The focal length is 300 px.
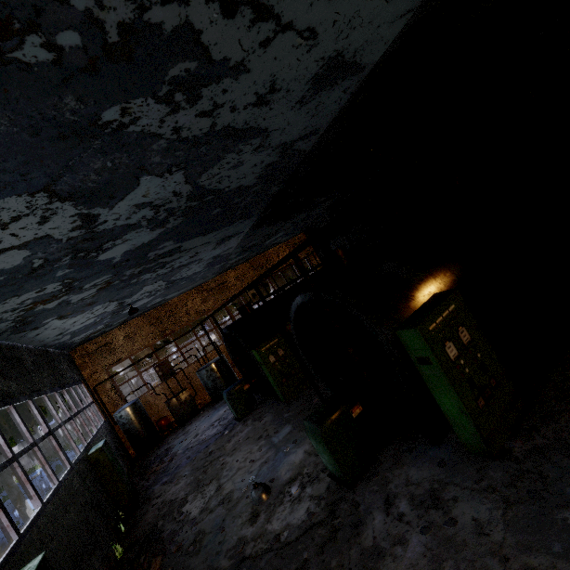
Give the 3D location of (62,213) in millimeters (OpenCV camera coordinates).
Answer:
(-3585, -1158, 4762)

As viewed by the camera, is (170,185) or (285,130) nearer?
(170,185)

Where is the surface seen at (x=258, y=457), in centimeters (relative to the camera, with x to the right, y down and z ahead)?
(-79, 518, 891)

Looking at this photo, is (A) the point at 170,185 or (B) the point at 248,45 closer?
(B) the point at 248,45

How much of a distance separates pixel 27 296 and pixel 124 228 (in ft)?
9.76

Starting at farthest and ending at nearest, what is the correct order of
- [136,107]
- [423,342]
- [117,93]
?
[423,342]
[136,107]
[117,93]

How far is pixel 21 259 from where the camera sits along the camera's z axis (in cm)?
534

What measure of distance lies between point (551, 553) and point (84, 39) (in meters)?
7.09

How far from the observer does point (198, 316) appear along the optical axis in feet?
65.0

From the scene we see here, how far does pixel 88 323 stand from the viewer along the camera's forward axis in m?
12.8

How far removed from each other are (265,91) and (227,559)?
8610mm

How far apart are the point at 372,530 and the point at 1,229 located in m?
7.31

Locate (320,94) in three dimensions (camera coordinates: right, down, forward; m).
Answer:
(0.70, -3.71, 5.79)

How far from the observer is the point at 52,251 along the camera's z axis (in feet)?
18.6

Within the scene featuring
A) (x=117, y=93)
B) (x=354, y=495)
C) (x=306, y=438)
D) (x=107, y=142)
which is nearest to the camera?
(x=117, y=93)

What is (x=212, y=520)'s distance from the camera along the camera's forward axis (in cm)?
728

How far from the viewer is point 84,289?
8581mm

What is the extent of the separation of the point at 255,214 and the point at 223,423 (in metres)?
9.41

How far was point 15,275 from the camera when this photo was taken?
5723 mm

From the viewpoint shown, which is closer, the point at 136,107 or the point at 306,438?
the point at 136,107

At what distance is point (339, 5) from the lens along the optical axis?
3.95m

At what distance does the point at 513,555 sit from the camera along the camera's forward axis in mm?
3501

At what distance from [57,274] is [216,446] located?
27.6ft
